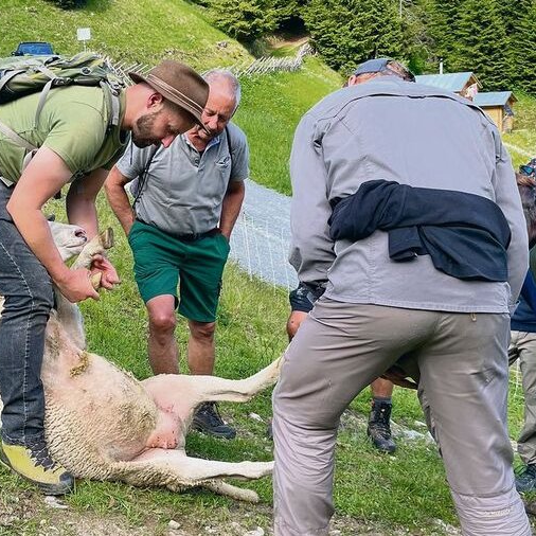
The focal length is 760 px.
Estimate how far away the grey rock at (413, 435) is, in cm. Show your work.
Opposite edges: (395, 434), (434, 441)
Real size ~ 32.3 cm
Apparent size = sqrt((434 - 395)**2 + (441 - 434)**2) = 40 px
Depth = focal length * real size / apparent size = 760 * 32.3 / 40 = 613.7 cm
